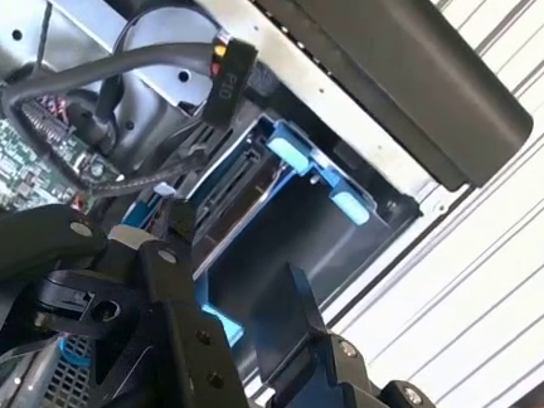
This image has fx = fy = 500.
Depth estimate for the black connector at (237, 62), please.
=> about 5.2 inches
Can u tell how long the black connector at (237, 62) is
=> about 0.9 inches
